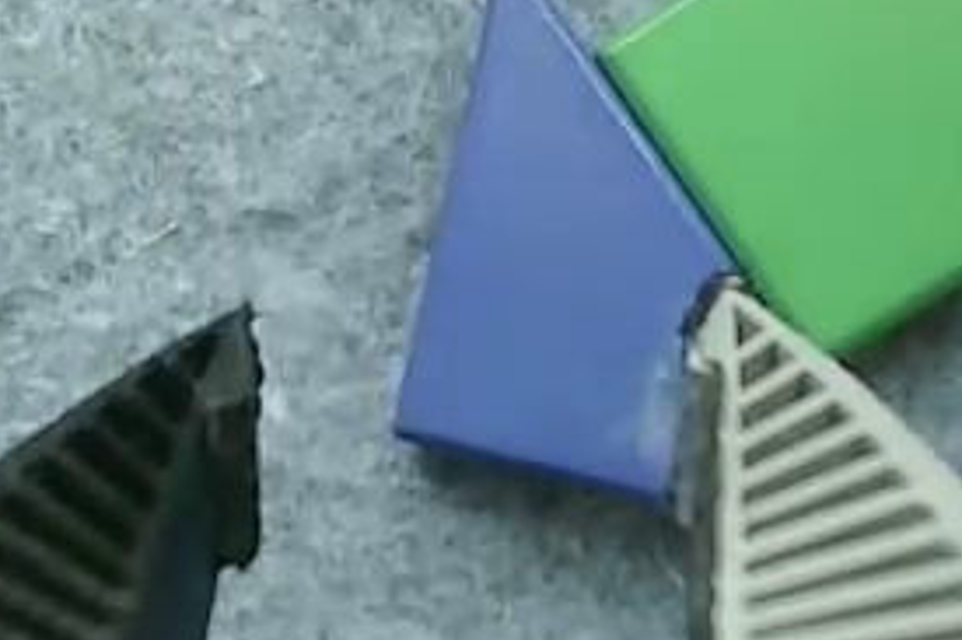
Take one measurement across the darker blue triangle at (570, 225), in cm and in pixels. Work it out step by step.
True span: about 2.6 cm
Edges: (443, 194), (732, 265)
Apparent span = sqrt((732 - 443)^2 + (265 - 194)^2) = 298 px
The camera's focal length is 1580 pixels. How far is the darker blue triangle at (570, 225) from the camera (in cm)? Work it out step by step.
Distance from the camera = focal length * true span / apparent span = 1580 * 2.6 / 298 = 13.8 cm
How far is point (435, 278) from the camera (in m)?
0.144
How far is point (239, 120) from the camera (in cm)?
16.2
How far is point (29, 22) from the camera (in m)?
0.169
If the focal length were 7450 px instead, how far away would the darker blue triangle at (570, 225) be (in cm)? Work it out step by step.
Distance from the camera = focal length * true span / apparent span = 7450 * 2.6 / 298 = 65.0 cm
